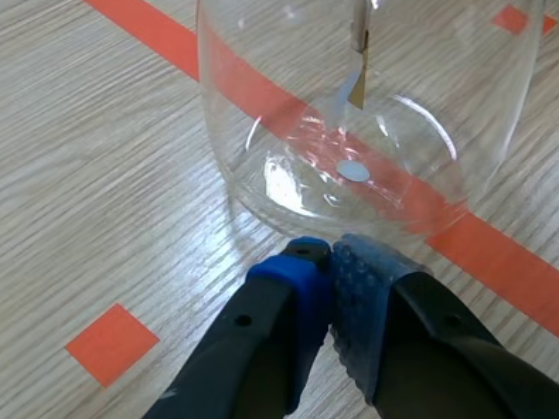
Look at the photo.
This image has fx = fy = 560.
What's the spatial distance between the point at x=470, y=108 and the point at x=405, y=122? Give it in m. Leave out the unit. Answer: 0.024
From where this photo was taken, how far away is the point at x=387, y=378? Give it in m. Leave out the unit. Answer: 0.104
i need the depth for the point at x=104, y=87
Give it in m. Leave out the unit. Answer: 0.234
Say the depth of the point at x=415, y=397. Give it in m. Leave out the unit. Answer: 0.092
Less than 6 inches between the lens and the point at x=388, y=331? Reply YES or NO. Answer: YES
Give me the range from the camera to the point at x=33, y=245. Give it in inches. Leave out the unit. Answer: 7.3
